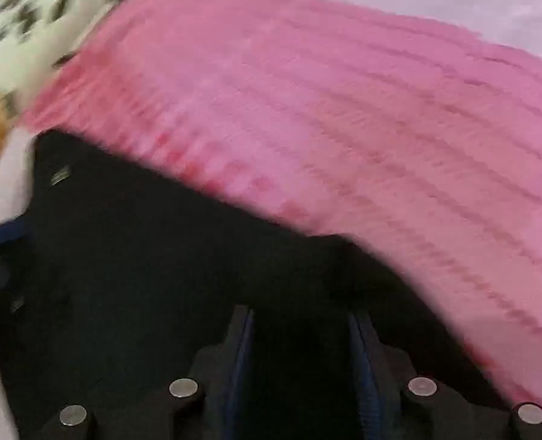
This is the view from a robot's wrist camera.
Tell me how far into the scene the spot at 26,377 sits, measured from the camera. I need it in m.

The camera is 0.19 metres from the spot at 26,377.

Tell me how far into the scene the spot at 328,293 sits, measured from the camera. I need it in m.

The camera is 0.12 metres from the spot at 328,293.

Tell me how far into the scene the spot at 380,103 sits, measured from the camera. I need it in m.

The camera is 0.17 metres from the spot at 380,103.

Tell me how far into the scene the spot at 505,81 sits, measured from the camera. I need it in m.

The camera is 0.14 metres from the spot at 505,81.

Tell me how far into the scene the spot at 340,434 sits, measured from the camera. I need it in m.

The camera is 0.10 metres from the spot at 340,434.

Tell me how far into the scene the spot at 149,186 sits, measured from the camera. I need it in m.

The camera is 0.19 metres from the spot at 149,186.

